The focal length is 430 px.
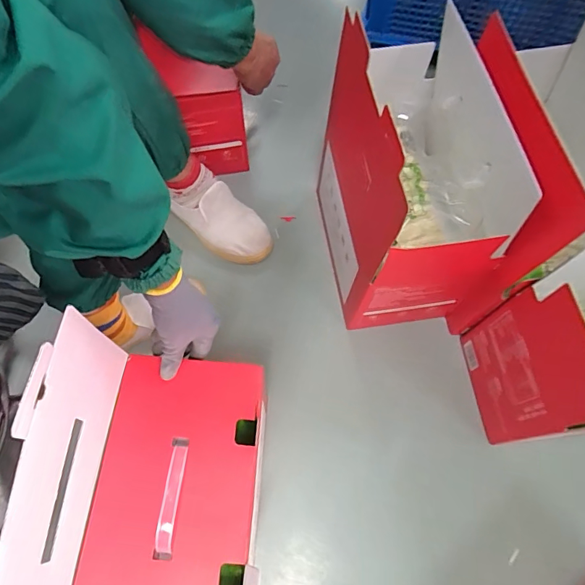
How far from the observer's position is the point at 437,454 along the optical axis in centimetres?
68.2

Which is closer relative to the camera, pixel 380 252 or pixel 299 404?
pixel 380 252

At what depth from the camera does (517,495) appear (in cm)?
65.8

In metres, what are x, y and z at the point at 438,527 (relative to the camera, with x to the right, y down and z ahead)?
(0.216, 0.350, 0.656)

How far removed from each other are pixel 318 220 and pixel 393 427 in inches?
15.56

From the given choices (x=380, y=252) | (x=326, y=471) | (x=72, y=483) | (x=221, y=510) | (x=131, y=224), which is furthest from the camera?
(x=326, y=471)

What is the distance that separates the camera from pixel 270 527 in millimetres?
646

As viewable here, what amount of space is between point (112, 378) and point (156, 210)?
0.211 metres

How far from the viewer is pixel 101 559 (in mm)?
428

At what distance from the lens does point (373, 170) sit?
1.765 feet

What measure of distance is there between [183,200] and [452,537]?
0.689 metres

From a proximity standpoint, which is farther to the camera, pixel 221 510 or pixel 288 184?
pixel 288 184

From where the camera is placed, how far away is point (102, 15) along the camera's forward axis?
0.465m

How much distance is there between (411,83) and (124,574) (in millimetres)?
746

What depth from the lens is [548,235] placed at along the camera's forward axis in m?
0.481

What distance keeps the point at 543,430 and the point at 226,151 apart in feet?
2.220

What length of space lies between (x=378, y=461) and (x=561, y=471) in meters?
0.259

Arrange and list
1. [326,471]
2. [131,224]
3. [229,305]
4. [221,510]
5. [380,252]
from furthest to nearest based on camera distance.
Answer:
[229,305] > [326,471] > [380,252] > [221,510] > [131,224]

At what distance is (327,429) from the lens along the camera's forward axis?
27.42 inches

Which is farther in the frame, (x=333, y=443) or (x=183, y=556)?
(x=333, y=443)

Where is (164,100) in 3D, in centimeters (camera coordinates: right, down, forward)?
(-17.3, -25.9, 57.2)

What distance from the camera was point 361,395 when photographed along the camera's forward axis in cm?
71.5

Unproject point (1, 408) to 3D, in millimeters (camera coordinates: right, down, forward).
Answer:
(-436, 173, 624)
